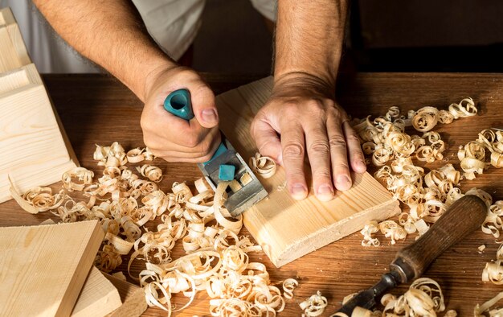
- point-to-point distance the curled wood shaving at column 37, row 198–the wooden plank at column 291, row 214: 28.9 cm
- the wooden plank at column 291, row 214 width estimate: 13.5 cm
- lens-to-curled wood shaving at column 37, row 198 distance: 102.7 cm
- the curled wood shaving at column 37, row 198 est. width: 3.0 cm
